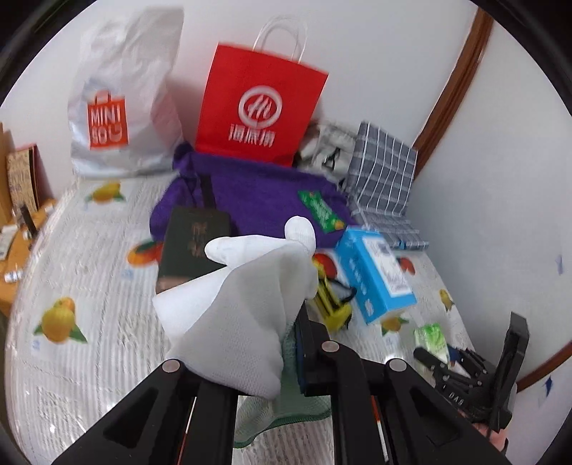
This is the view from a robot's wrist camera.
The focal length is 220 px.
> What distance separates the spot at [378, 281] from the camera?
Depth: 30.0 centimeters.
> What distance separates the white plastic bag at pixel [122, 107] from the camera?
Depth: 21.8 centimeters.
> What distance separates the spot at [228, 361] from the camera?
Depth: 6.9 centimeters.
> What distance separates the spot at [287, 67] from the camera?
Depth: 31.5 centimeters.
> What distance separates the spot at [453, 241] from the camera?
Depth: 57.0 centimeters.
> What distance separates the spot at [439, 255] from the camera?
Depth: 62.2 centimeters.
